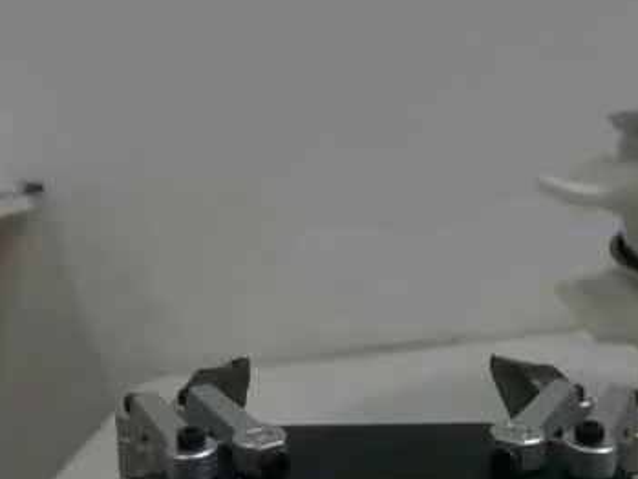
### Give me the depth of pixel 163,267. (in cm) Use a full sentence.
Looking through the camera, pixel 163,267 is about 64.6 cm away.

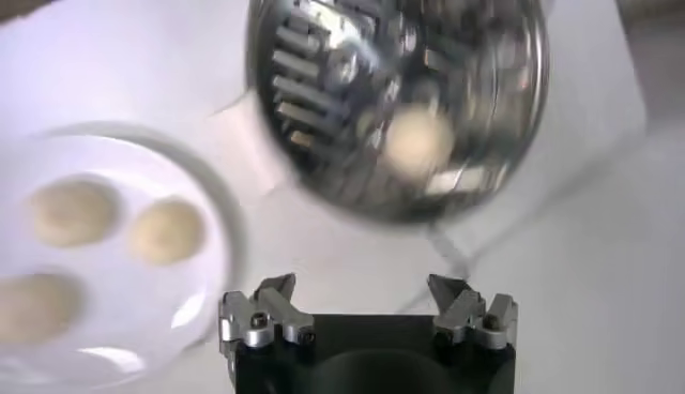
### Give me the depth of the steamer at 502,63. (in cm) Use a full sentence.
Looking through the camera, the steamer at 502,63 is about 40.0 cm away.

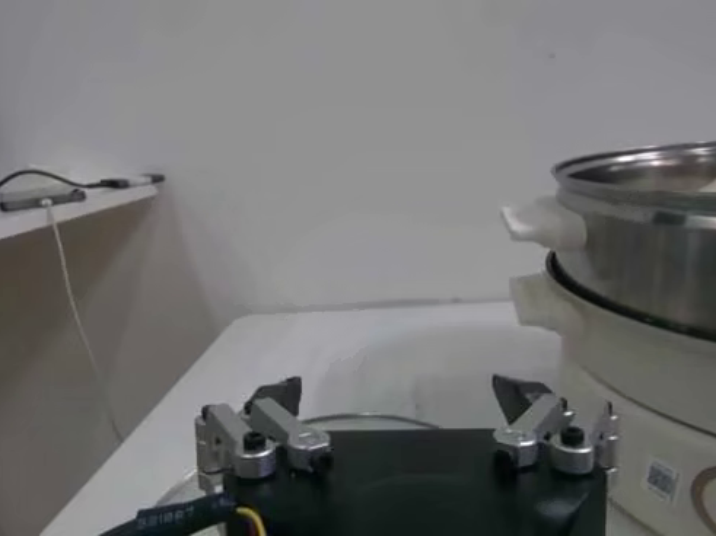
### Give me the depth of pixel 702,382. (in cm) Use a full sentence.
Looking through the camera, pixel 702,382 is about 24.1 cm away.

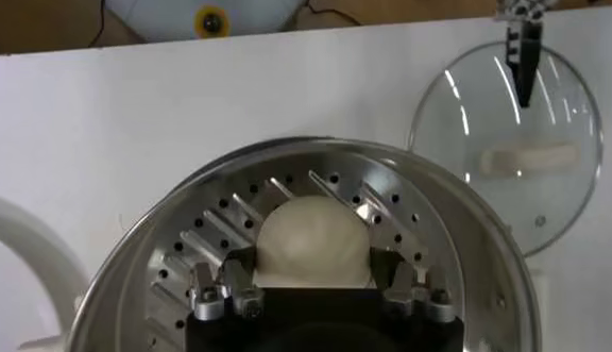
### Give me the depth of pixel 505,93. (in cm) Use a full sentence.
Looking through the camera, pixel 505,93 is about 45.9 cm away.

